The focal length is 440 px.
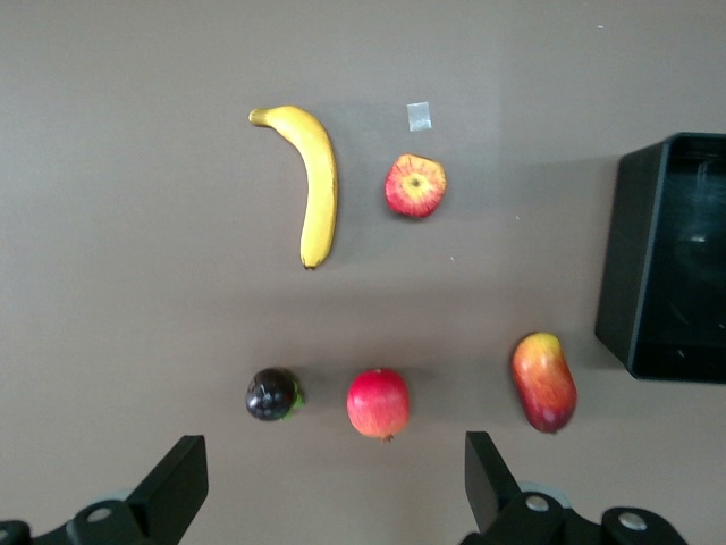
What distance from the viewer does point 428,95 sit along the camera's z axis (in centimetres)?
49.2

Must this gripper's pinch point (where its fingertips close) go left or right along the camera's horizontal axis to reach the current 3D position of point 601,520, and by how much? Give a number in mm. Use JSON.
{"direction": "right", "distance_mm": 66}

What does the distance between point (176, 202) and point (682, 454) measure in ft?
2.32

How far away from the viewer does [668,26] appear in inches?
18.37

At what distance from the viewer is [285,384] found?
527 millimetres

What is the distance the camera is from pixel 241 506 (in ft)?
1.98

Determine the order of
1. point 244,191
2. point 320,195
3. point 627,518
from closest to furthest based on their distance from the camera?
point 627,518
point 320,195
point 244,191

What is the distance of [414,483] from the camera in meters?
0.58

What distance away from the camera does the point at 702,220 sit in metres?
0.50

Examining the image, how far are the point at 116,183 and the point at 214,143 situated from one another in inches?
5.23

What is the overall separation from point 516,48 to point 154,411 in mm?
628

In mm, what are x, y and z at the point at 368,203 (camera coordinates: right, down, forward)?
(2, -86, 518)

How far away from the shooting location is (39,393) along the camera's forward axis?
58.5 centimetres

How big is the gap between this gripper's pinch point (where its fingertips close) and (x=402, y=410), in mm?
352

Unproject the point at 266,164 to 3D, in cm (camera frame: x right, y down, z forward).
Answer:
(-11.8, -13.3, 51.5)

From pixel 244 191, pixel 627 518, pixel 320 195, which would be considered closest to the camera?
pixel 627 518

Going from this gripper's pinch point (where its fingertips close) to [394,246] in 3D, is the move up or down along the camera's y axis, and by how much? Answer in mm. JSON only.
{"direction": "up", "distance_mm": 99}

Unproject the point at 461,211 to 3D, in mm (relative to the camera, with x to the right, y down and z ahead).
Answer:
(110, -77, 514)

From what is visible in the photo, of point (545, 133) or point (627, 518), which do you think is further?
point (545, 133)

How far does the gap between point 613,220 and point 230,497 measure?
1.985 ft

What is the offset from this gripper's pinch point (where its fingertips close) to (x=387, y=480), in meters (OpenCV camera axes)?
(0.038, 0.208, 0.418)

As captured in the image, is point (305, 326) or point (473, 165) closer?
point (473, 165)

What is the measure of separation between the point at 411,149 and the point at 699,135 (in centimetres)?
27.3

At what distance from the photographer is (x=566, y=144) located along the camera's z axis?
0.49 meters

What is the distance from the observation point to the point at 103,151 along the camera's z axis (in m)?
0.52

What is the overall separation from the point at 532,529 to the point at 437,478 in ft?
1.74
